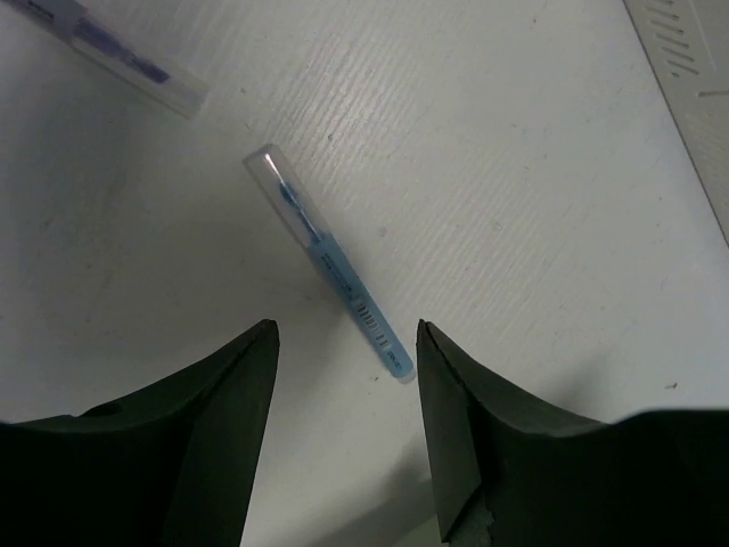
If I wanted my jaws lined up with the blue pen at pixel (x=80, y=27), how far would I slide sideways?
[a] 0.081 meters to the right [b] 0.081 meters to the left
b
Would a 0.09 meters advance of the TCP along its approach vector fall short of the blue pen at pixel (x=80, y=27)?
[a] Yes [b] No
b
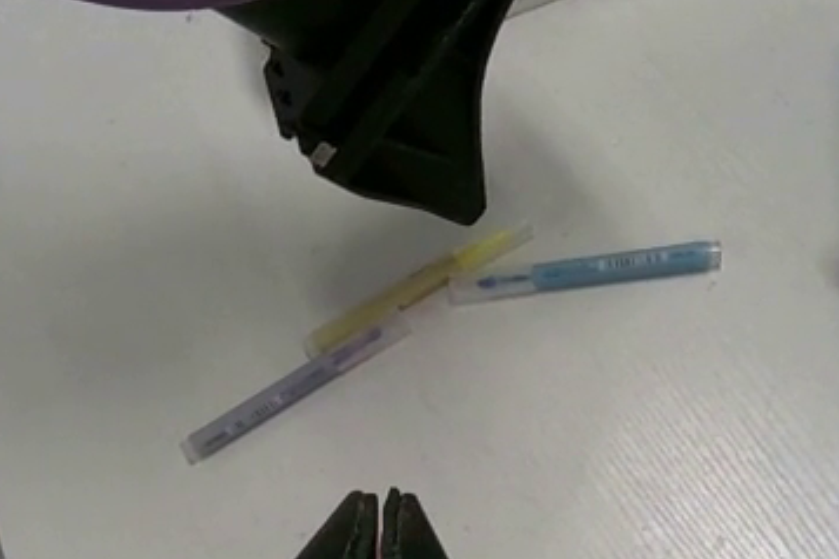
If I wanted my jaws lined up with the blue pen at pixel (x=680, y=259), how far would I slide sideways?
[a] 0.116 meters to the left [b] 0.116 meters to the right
b
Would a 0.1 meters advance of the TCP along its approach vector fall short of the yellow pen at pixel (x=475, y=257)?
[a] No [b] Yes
b
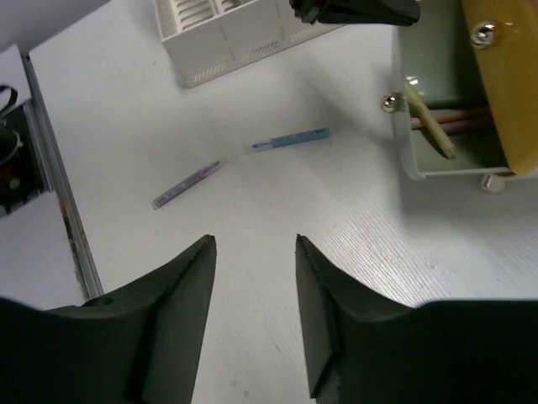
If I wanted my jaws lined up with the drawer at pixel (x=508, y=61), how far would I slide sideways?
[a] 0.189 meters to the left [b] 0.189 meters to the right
b
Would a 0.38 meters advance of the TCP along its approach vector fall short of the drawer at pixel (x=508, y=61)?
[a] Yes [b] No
b
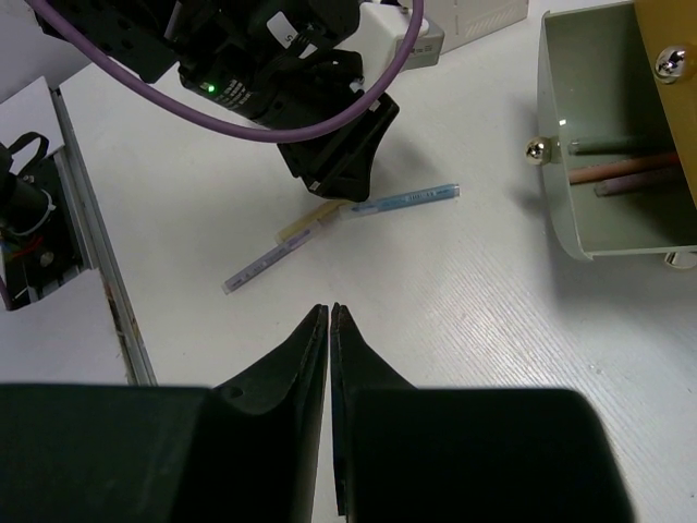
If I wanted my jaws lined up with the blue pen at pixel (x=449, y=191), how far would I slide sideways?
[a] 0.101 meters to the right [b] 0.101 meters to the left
a
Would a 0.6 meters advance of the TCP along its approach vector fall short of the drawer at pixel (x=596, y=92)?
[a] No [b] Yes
a
